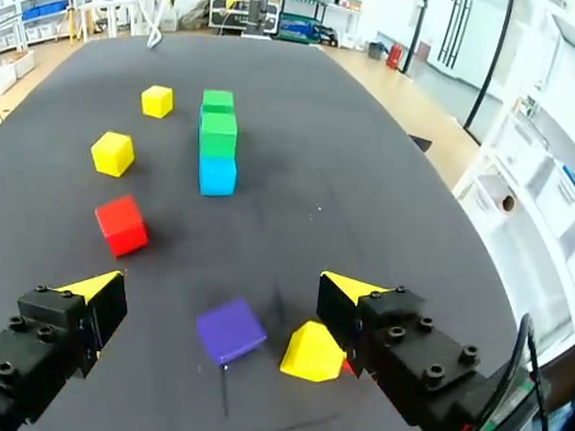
[request] Seen from the camera, which is farther off, pixel (x=226, y=161) or the purple cube at (x=230, y=331)?
[reply] pixel (x=226, y=161)
[request] how far away is pixel (x=382, y=8) from the camera in this shot
(in cm) Digits only.
[reply] 347.8
[request] Checking: how far is pixel (x=220, y=216) from my camera right now? (in cm) Digits only.
[reply] 22.4
[request] Estimate the distance that separates pixel (x=382, y=8) and the purple cube at (x=230, y=331). (in cm) Digits only.
[reply] 525.4
[request] How far back from the lens is pixel (x=26, y=47)? (in cm) Digits only.
[reply] 192.2
[request] i need the depth for pixel (x=245, y=93)
(in cm) Digits only.
[reply] 38.0
